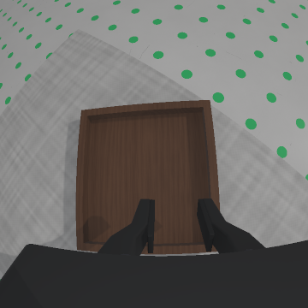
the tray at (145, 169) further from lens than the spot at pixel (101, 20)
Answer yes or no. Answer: No.
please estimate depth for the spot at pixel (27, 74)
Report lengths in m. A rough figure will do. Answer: Approximately 0.17 m.
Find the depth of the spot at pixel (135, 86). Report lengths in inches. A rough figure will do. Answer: Approximately 6 in.
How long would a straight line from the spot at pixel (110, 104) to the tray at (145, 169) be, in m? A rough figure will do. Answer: Approximately 0.05 m.
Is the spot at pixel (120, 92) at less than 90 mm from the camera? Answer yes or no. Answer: No.
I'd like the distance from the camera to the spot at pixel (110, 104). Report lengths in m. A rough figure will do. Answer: Approximately 0.15 m.
